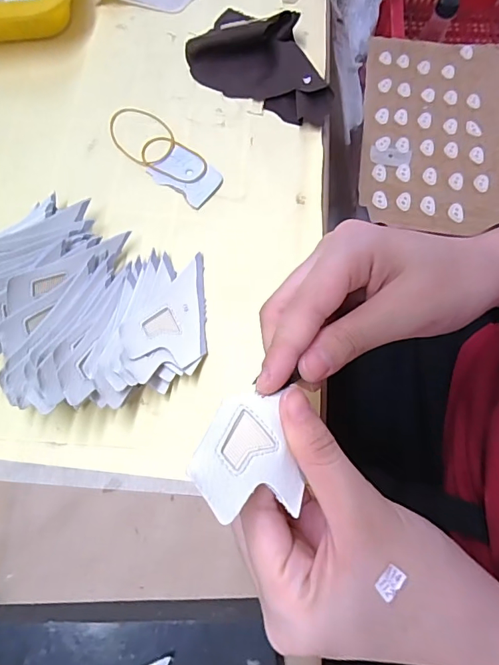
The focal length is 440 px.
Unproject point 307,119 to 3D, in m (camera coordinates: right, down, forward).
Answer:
(0.045, -0.170, 0.341)

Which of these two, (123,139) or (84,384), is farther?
(123,139)

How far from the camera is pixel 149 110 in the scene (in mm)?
341

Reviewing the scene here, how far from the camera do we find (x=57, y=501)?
0.262 m

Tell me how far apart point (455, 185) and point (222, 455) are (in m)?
0.543

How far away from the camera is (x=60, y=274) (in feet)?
0.896

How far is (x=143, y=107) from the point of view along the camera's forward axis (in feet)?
1.119

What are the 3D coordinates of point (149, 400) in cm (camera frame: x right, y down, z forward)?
(-6.5, 4.3, 28.1)

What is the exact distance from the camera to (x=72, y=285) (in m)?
0.276

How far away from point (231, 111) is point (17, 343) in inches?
9.58

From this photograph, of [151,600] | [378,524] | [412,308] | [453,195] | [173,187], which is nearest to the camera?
[378,524]

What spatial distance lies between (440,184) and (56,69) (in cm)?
47.0

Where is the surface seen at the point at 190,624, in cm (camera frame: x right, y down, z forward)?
(-3.1, 14.2, 22.9)

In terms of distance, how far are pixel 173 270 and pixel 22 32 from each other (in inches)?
10.31

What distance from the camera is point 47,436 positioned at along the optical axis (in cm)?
27.1

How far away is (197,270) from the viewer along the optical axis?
30.3 centimetres

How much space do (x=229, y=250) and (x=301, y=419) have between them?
15.9cm

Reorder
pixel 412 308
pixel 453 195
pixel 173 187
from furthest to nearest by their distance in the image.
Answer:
pixel 453 195 → pixel 173 187 → pixel 412 308

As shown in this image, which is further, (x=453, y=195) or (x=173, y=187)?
(x=453, y=195)

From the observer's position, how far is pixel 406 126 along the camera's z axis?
59.9 centimetres

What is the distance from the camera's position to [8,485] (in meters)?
0.262

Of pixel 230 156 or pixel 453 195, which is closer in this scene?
pixel 230 156

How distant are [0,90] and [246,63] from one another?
21.1cm
